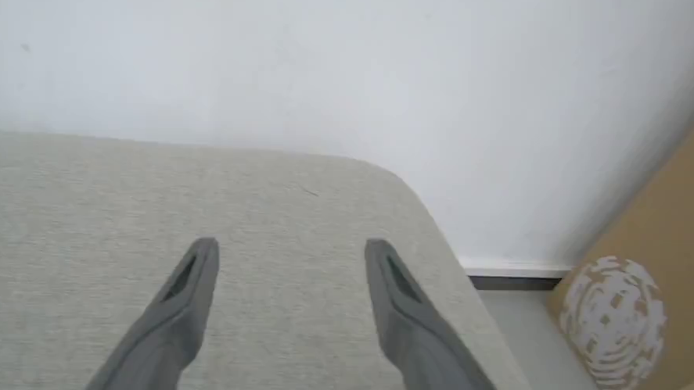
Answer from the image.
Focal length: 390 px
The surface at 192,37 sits 0.44 metres from the camera.
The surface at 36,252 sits 0.23 metres from the camera.
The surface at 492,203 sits 0.64 metres from the camera.
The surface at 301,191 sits 0.39 metres from the camera.
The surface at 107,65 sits 0.44 metres from the camera.
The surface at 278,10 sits 0.44 metres from the camera.
